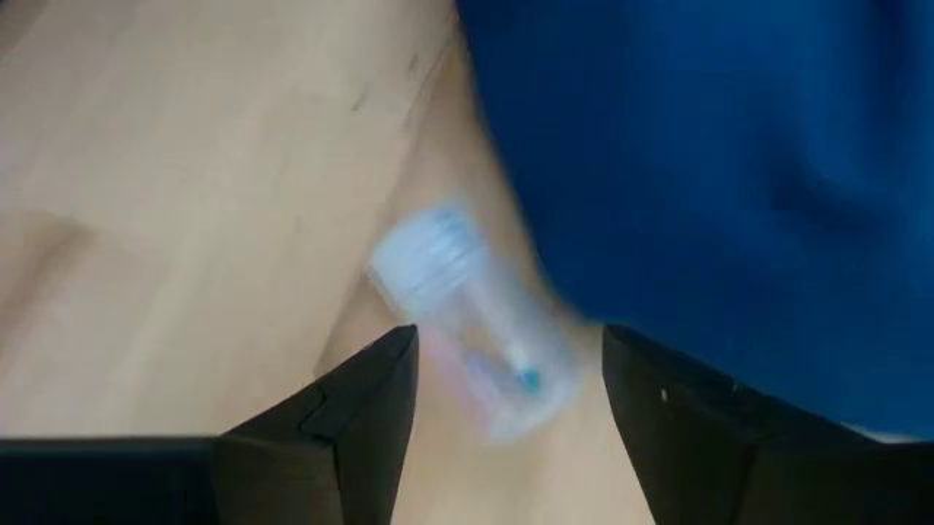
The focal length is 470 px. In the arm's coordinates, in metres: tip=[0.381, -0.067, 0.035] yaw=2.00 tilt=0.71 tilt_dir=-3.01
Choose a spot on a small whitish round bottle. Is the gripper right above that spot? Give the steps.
Small whitish round bottle: pixel (498, 347)
Where the gripper would land: (473, 368)
Gap right in the image ≈ 0.009 m
Gap up in the image ≈ 0.007 m
Image right, in the arm's axes = (cos(yaw), sin(yaw)) = (cos(2.00), sin(2.00)) = (-0.416, 0.909)
Image up, in the arm's axes = (-sin(yaw), cos(yaw)) = (-0.909, -0.416)
Move = gap right · image right + gap up · image up = 0.009 · (-0.416, 0.909) + 0.007 · (-0.909, -0.416) = (-0.010, 0.005) m
Target = tip + move = (0.381, -0.067) + (-0.010, 0.005) = (0.371, -0.062) m
Distance to move = √((-0.010)² + 0.005²) = 0.011 m
Lined up (within 0.02 m)? 0.011 < 0.02, so yes
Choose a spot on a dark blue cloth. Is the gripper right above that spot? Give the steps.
Dark blue cloth: pixel (711, 130)
Where the gripper would land: (473, 368)
Gap right in the image ≈ 0.036 m
Gap up in the image ≈ 0.044 m
Image right, in the arm's axes = (cos(yaw), sin(yaw)) = (cos(2.00), sin(2.00)) = (-0.416, 0.909)
Image up, in the arm's axes = (-sin(yaw), cos(yaw)) = (-0.909, -0.416)
Move = gap right · image right + gap up · image up = 0.036 · (-0.416, 0.909) + 0.044 · (-0.909, -0.416) = (-0.055, 0.014) m
Target = tip + move = (0.381, -0.067) + (-0.055, 0.014) = (0.326, -0.053) m
Distance to move = √((-0.055)² + 0.014²) = 0.057 m
Lined up (within 0.02 m)? 0.057 ≥ 0.02, so no
